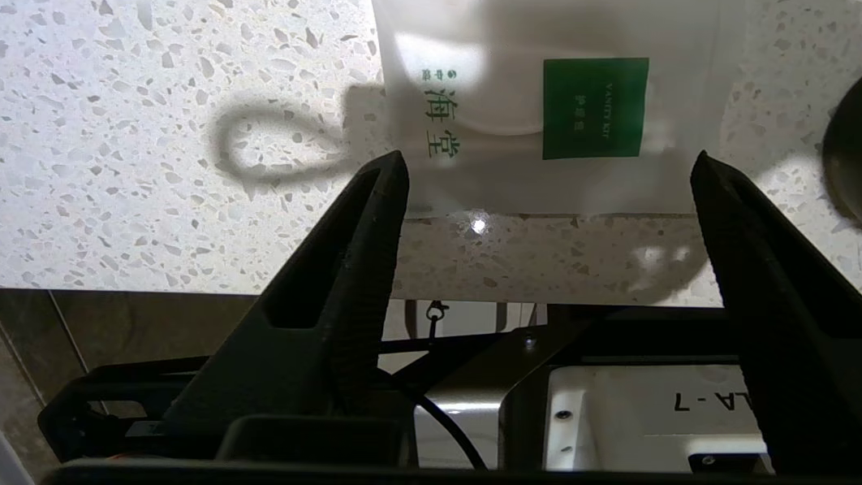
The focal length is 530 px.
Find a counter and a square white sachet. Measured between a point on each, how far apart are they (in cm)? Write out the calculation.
Counter: pixel (152, 62), depth ≈ 14.7 cm
Square white sachet: pixel (556, 99), depth ≈ 14.9 cm
Offset across the image ≈ 11.3 cm
Depth offset = 14.9 − 14.7 = 0.2 cm
Distance = √(offset across the image² + depth offset²) = √(11.3² + 0.2²) = 11.3 cm
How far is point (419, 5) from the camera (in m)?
0.137
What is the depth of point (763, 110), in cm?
15.7
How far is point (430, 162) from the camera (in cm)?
15.9
